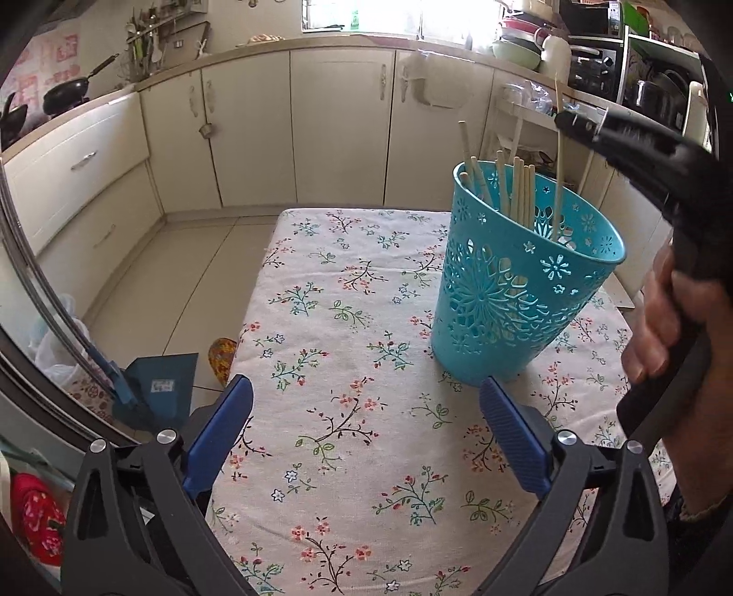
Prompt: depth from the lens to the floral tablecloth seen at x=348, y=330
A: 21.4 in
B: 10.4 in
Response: B

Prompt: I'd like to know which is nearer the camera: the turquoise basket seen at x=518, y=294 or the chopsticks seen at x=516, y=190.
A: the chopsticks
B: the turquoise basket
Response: B

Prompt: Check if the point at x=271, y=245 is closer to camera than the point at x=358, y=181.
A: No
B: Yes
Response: B

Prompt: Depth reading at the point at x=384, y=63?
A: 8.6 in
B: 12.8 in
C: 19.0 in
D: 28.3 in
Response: D

